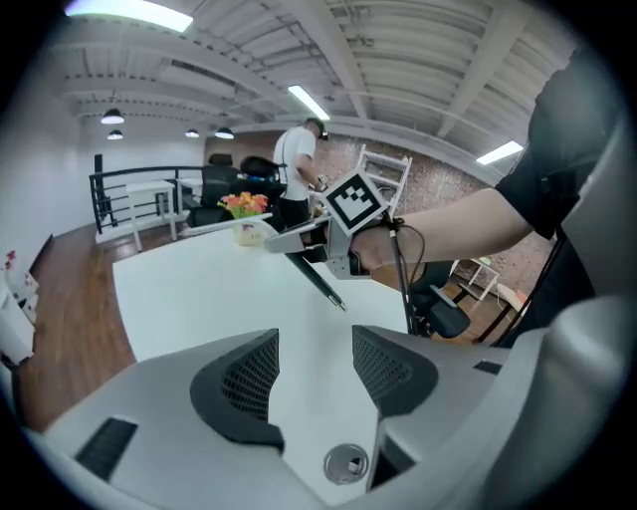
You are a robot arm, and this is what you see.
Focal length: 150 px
Tell me how far into the scene pixel x=213, y=244 sits, measured from the camera. ~495 millimetres
What's the camera's distance to pixel x=359, y=236? ~204 millimetres
I'm trying to figure out if pixel x=440, y=251 or pixel x=263, y=151 is closer to the camera. Which? Pixel x=440, y=251
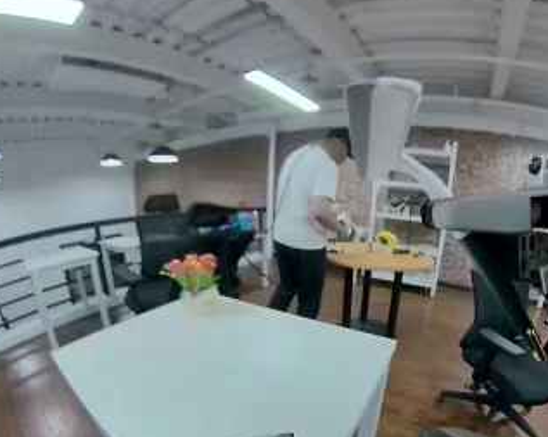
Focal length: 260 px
Tell me how far into the scene pixel x=382, y=330 sits, measured from the camera. ~2050 millimetres
What's the camera's distance to pixel x=382, y=246? ~2004 millimetres
I'm trying to figure out if pixel x=343, y=361 or pixel x=249, y=329 is closer to the camera. Which? Pixel x=343, y=361
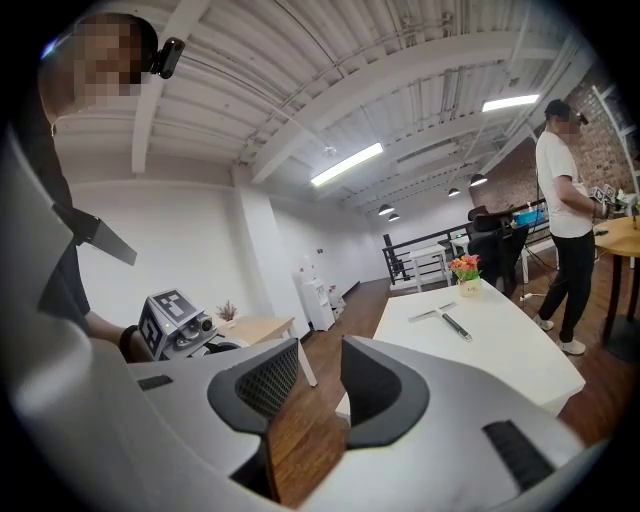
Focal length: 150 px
Tell me how far into the scene pixel x=284, y=239 sits, measured from the camera. ~2668 millimetres
What's the camera's distance to pixel x=315, y=311? ~2397 millimetres
I'm trying to figure out if pixel x=372, y=224 or pixel x=336, y=337 is closer to the camera. Which? Pixel x=336, y=337
